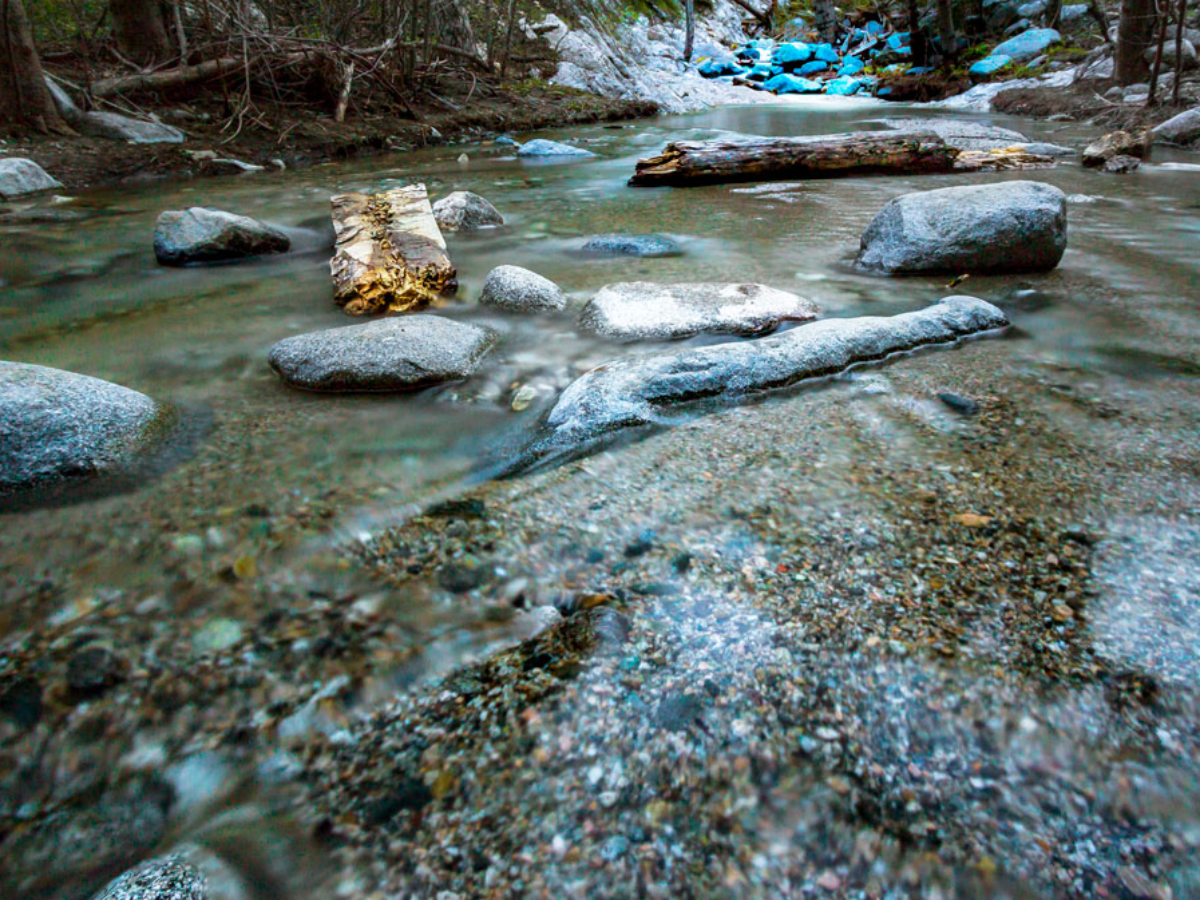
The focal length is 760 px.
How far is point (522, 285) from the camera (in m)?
2.764
